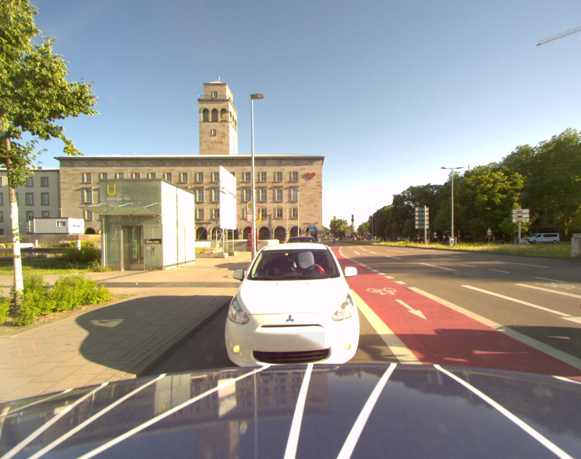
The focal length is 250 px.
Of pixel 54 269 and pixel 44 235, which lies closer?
pixel 54 269

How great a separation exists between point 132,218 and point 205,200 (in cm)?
4773

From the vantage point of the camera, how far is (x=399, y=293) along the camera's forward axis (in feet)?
22.3

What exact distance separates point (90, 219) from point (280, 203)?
4277cm

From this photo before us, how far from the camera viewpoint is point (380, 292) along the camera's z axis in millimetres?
6993

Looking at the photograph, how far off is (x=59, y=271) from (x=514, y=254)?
83.0 feet

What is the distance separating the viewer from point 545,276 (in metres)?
8.15

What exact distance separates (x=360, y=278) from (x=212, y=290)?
5.47 meters

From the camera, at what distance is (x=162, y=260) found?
38.9 ft

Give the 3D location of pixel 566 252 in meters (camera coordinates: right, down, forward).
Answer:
(15.52, 1.24, 12.44)

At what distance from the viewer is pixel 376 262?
14962 millimetres

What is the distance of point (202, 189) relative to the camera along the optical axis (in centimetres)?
5812

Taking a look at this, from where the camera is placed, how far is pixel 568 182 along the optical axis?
149 feet

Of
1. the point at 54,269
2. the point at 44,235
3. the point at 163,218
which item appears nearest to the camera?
the point at 163,218

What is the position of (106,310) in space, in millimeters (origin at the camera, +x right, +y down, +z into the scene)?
(-4210, 1883, 5996)

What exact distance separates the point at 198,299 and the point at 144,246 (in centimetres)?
671

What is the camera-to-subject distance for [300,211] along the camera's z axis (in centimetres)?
5628

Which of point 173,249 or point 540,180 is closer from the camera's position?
point 173,249

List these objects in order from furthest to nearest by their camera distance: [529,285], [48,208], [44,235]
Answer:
1. [48,208]
2. [44,235]
3. [529,285]

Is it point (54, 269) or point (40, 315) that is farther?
point (54, 269)

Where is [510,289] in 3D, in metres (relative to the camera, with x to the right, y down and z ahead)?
(6.48, 1.76, 6.59)

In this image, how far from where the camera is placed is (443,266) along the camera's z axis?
1187 centimetres

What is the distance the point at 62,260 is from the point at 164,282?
9.23 m
